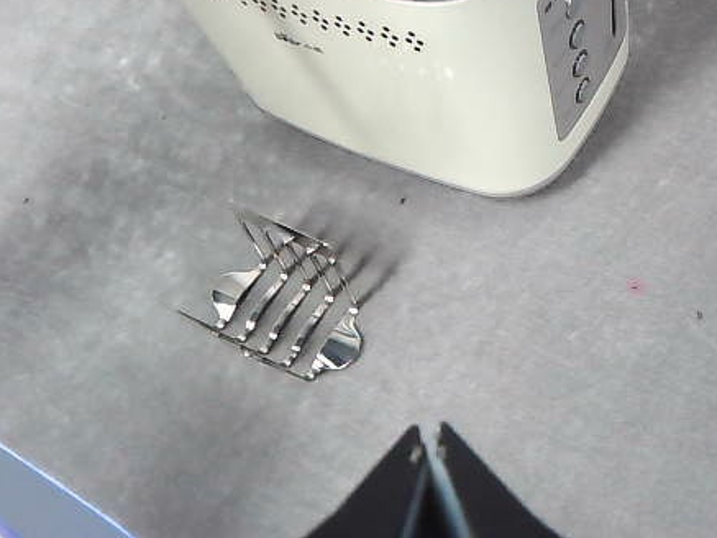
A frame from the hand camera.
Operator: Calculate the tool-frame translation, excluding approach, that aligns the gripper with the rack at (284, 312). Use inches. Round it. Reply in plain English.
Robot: The alignment correction needed for the rack at (284, 312) in the gripper's frame is 4 in left and 4 in down.
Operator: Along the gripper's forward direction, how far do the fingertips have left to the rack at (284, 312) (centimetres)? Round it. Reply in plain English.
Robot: Moving straight along its axis, the tool tip reaches the level of the rack at (284, 312) after 32 cm.
